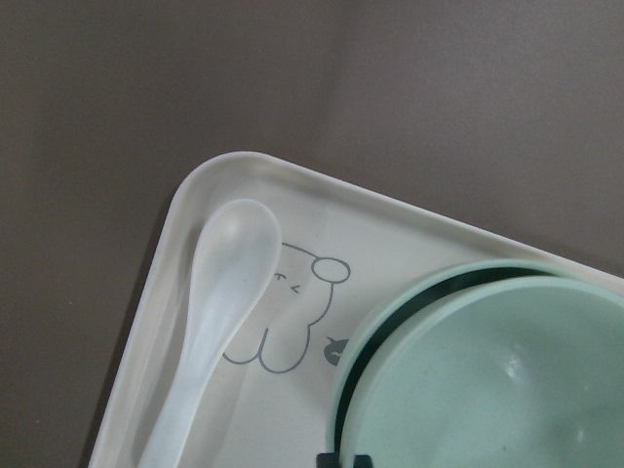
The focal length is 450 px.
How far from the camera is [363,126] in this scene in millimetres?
220

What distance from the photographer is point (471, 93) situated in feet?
0.74

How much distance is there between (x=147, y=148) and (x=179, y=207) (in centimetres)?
3.3

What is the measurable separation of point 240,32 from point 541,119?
15.6cm

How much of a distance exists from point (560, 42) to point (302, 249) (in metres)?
0.17

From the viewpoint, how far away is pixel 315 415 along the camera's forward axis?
226 mm

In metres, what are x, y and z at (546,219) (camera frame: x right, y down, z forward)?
(0.121, -0.009, 0.235)

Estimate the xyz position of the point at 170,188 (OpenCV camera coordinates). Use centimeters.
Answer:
(-6.6, -2.2, 21.2)

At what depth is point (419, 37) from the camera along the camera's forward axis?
0.22m

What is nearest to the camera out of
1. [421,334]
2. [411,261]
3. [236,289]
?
[421,334]

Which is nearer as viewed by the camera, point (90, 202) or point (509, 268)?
point (90, 202)

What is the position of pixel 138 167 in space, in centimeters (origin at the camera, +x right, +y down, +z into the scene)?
(-8.0, -3.2, 21.0)

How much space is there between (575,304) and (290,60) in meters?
0.16

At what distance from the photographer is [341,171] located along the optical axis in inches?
8.69

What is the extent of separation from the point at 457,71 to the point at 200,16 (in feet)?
0.41

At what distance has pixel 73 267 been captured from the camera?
209 millimetres

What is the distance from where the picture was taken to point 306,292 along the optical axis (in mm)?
221

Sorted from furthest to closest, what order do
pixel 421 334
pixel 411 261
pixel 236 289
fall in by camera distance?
pixel 411 261, pixel 236 289, pixel 421 334

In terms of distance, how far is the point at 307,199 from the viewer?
217 millimetres

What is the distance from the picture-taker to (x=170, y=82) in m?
0.21

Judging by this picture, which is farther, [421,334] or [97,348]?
[97,348]

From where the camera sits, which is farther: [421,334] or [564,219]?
[564,219]

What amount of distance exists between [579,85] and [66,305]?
27.5 cm
